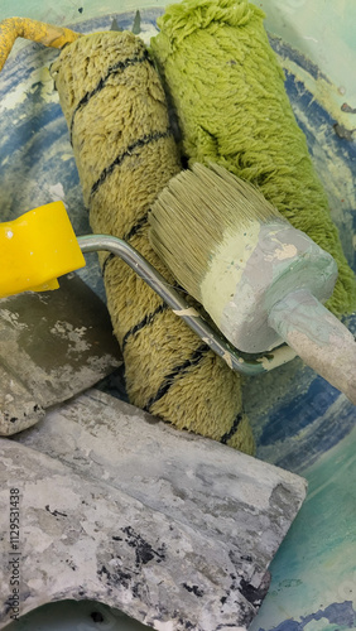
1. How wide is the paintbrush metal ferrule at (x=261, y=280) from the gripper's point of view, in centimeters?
5.9 centimeters
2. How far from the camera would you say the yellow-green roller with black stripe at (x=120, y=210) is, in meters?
0.572 meters
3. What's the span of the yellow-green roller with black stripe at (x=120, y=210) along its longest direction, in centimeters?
22.5 centimeters
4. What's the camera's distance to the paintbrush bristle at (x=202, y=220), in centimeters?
53.7 centimeters
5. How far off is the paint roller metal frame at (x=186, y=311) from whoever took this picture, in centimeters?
55.8 centimeters
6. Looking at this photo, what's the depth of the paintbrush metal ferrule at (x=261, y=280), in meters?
0.504 meters
